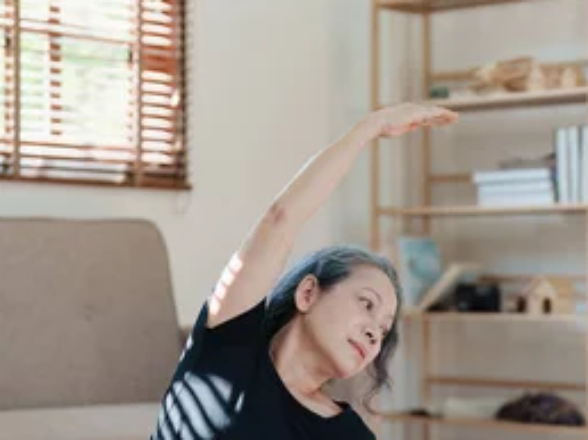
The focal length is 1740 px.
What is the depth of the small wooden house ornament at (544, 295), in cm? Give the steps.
Endpoints: (517, 297), (572, 297)
Actual span ~ 15.8 cm
Span in pixels = 572 - 517 = 55 px
Distance from the camera = focal length * actual span / span in pixels = 1740 * 15.8 / 55 = 499.9 cm
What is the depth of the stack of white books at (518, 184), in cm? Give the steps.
Endpoints: (474, 187), (555, 183)
Actual span ~ 23.3 cm
Span in pixels = sqrt((555 - 474)**2 + (187 - 183)**2) = 81 px
Distance from the camera = focal length * actual span / span in pixels = 1740 * 23.3 / 81 = 500.5 cm
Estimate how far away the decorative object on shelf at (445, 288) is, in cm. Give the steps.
Endpoints: (414, 306), (476, 265)
Actual span ~ 22.2 cm
Span in pixels = sqrt((476 - 414)**2 + (306 - 265)**2) = 74 px
Distance from the camera = focal length * actual span / span in pixels = 1740 * 22.2 / 74 = 522.0 cm
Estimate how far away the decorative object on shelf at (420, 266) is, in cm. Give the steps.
Endpoints: (415, 235), (416, 305)
Actual span ~ 21.2 cm
Span in pixels = sqrt((416 - 415)**2 + (305 - 235)**2) = 70 px
Distance from the camera = focal length * actual span / span in pixels = 1740 * 21.2 / 70 = 527.0 cm
